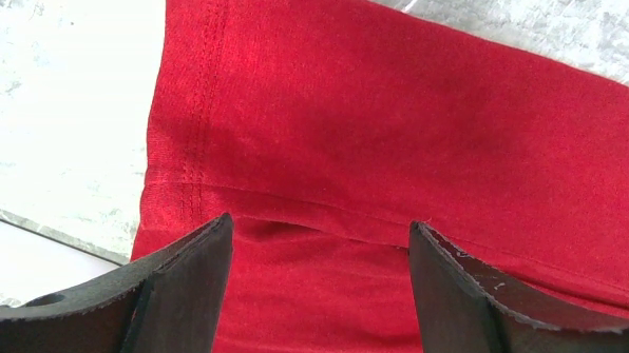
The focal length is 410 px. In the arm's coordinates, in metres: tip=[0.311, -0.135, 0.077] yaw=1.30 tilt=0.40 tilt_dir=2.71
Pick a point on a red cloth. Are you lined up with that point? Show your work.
Red cloth: at (320, 114)
Going straight down, the gripper lands at: (317, 154)
Offset right in the image ≈ 0.001 m
Offset up in the image ≈ 0.021 m
Image right, in the arm's axes = (cos(yaw), sin(yaw)) = (cos(1.30), sin(1.30)) = (0.267, 0.964)
Image up, in the arm's axes = (-sin(yaw), cos(yaw)) = (-0.964, 0.267)
Move = offset right × image right + offset up × image up = 0.001 × (0.267, 0.964) + 0.021 × (-0.964, 0.267) = (-0.020, 0.007) m
New position = tip + move = (0.311, -0.135) + (-0.020, 0.007) = (0.291, -0.128) m
Distance to move = √((-0.020)² + 0.007²) = 0.021 m
Lined up (within 0.02 m)? 0.021 ≥ 0.02, so no
